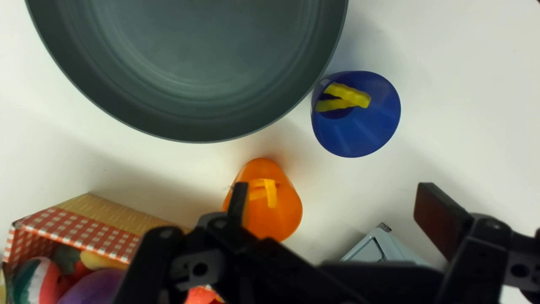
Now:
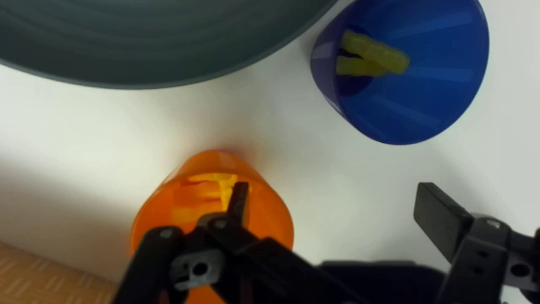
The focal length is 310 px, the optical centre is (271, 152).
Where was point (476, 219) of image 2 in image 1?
on the gripper
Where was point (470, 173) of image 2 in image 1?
[436, 159]
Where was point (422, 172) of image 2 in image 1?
[398, 160]
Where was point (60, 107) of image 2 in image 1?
[176, 143]
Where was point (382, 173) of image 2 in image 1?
[369, 163]
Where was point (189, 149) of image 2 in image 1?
[245, 159]
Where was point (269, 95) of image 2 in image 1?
[289, 124]
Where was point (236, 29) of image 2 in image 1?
[264, 101]
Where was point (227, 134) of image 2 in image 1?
[266, 149]
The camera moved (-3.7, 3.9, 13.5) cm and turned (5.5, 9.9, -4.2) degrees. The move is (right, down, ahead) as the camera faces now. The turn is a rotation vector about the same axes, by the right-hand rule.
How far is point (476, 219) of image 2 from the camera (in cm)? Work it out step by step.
Match in image 1: it moves with the camera, so can't triangulate
Depth ≈ 12.0 cm
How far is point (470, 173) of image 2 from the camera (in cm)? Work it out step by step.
Match in image 1: (436, 159)
Lens distortion: small
Corrected for the turn = (436, 159) rotated by (-5.5, -9.9, 4.2) degrees = (372, 197)
Disparity in x = 372 - 470 = -98 px
Pixels from centre = 372 - 271 = 101 px
Depth = (focal length * move right - pixels from centre * move ahead) / disparity = (310 * (-3.7) - 101 * 13.5) / (-98) = (-1147 - 1363.5) / (-98) = -2510.5 / (-98) = 25.6 cm
